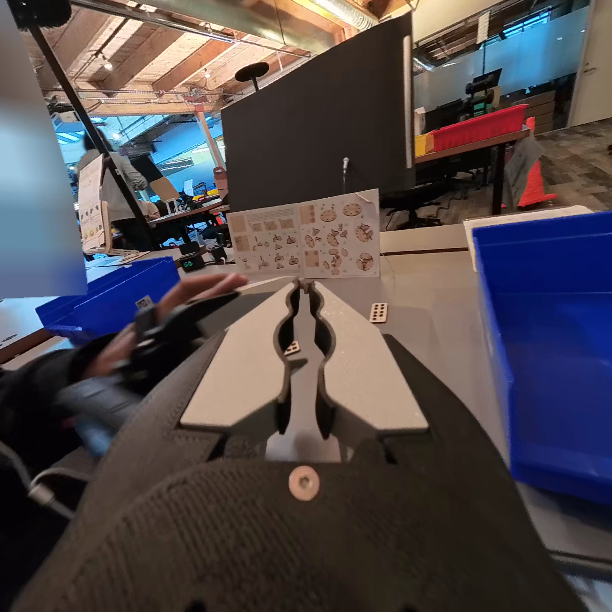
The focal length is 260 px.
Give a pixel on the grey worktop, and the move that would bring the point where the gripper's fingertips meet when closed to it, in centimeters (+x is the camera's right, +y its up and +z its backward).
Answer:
(440, 331), offset (18.1, -4.8, -19.2)

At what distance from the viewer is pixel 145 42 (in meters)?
4.532

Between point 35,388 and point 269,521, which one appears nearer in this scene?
point 269,521

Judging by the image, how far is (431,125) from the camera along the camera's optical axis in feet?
7.004

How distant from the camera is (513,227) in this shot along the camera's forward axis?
1.084 feet

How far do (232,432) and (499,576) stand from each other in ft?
0.178

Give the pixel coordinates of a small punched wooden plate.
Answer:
(292, 347)

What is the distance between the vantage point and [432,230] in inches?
25.93

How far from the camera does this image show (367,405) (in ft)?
0.227

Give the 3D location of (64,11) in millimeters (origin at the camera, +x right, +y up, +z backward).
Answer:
(-1221, 1489, -1300)

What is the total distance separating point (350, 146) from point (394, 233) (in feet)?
0.920

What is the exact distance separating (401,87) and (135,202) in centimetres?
176.1

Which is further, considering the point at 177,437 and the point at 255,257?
the point at 255,257

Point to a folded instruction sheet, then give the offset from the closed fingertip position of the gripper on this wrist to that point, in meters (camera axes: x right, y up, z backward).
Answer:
(304,245), offset (-0.003, 0.125, -0.436)

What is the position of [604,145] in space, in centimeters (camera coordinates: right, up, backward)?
(405.3, 217.2, -348.3)

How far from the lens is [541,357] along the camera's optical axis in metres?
0.269

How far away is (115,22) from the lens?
12.450ft

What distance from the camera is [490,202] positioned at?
2780mm

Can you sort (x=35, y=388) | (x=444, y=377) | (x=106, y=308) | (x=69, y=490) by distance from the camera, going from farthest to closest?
1. (x=106, y=308)
2. (x=444, y=377)
3. (x=35, y=388)
4. (x=69, y=490)

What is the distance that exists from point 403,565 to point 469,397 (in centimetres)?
26.6

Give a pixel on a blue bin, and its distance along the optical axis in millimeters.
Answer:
(546, 331), 296 millimeters
